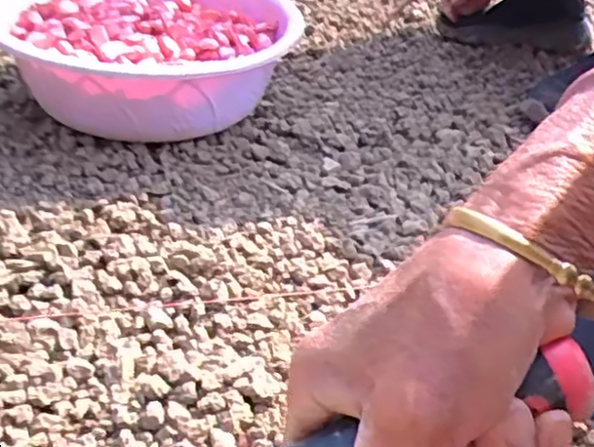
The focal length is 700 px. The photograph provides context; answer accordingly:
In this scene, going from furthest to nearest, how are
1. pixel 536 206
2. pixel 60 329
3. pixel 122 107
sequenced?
pixel 122 107 → pixel 60 329 → pixel 536 206

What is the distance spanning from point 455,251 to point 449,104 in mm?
829

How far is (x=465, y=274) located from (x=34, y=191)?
0.653m

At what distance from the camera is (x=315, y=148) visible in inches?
34.47

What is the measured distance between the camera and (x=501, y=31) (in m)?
1.256

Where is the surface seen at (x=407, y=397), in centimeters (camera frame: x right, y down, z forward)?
(3.1, 4.8, 19.4)

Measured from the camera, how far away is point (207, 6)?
99.8 centimetres

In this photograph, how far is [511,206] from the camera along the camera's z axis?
205mm

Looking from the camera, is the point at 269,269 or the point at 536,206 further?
the point at 269,269

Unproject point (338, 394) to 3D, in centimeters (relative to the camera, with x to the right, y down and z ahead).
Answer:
(1.3, 5.3, 21.9)

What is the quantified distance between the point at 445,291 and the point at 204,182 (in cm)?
61.6

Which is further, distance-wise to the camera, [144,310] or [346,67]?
[346,67]

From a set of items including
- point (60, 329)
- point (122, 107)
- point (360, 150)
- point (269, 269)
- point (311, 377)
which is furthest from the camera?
point (360, 150)

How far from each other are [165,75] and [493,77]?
59.0 centimetres

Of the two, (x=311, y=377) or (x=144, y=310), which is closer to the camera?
(x=311, y=377)

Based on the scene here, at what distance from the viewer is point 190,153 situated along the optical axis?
83.5 centimetres

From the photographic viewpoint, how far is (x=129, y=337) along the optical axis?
0.589m

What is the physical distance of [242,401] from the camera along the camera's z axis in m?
0.531

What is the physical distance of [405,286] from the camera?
0.209 m

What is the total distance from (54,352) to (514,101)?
0.755 m

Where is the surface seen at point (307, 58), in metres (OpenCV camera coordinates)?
(0.017, -0.266, 1.117)

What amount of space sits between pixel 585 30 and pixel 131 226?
1.005 meters

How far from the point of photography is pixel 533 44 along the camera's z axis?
126.7cm
